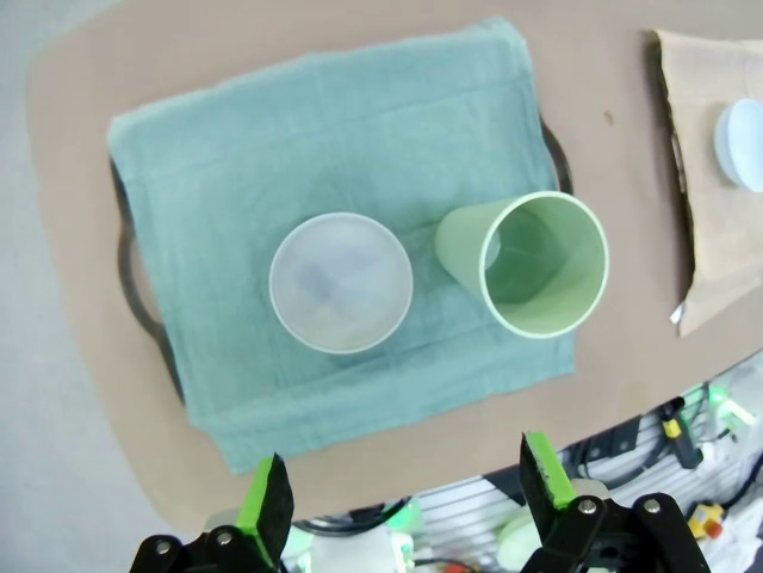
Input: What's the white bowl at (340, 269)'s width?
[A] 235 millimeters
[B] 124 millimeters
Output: B
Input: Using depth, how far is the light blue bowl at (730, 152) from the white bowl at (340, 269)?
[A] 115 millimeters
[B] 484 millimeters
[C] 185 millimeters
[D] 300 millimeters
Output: B
